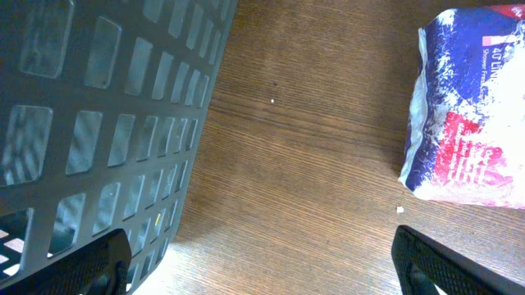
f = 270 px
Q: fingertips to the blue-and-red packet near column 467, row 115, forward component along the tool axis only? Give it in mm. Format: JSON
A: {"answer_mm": 93}
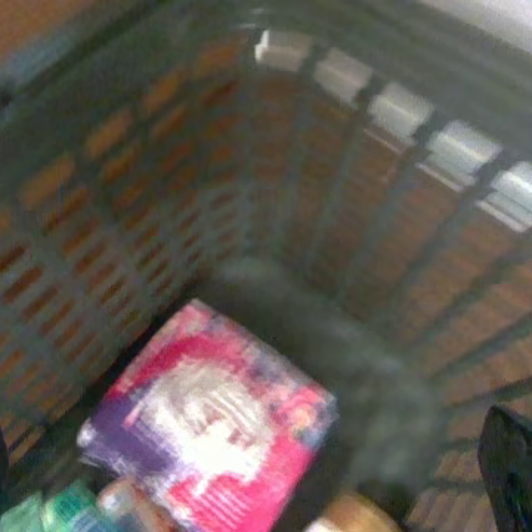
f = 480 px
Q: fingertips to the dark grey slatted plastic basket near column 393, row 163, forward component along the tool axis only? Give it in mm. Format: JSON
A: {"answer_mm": 184}
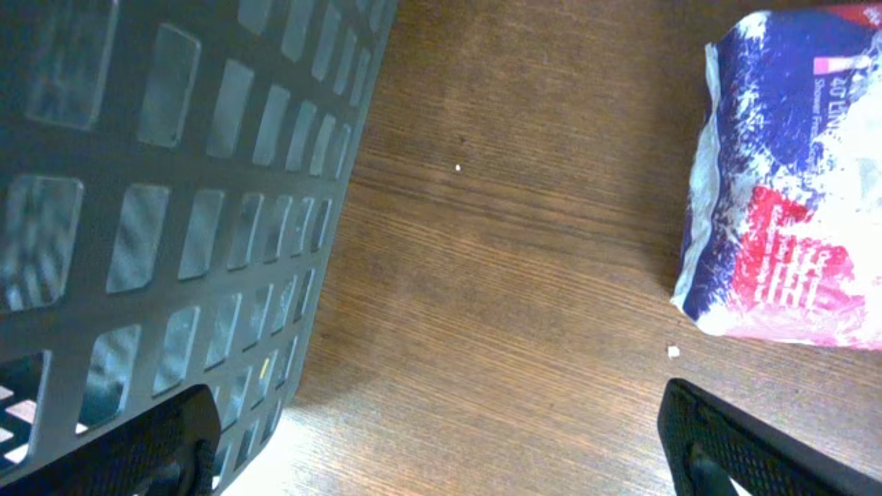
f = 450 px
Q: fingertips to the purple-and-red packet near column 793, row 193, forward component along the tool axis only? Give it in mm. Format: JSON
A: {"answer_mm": 92}
